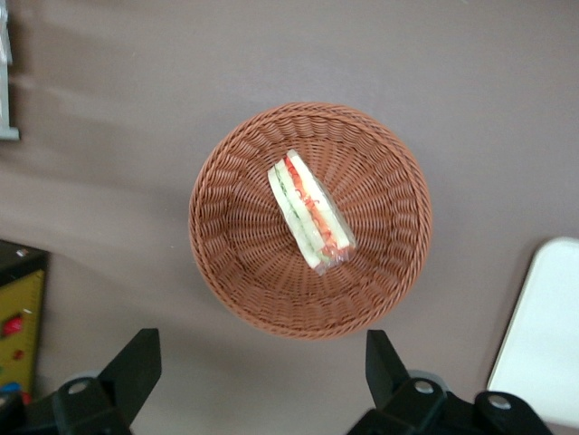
Query: Compare the basket at x=235, y=254 with the sandwich at x=310, y=210: which one is closer to the camera?
Options: the sandwich | the basket
Result: the sandwich
Query: Teleop here, how wide is the basket at x=235, y=254 so I can set the jaws?
Options: 2.6 inches | 11.3 inches | 5.4 inches
Result: 11.3 inches
Query: Taking depth into account, what's the distance between the basket at x=235, y=254 and the sandwich at x=310, y=210?
Options: 43.2 inches | 11.6 inches | 22.4 inches | 6.0 inches
Result: 6.0 inches
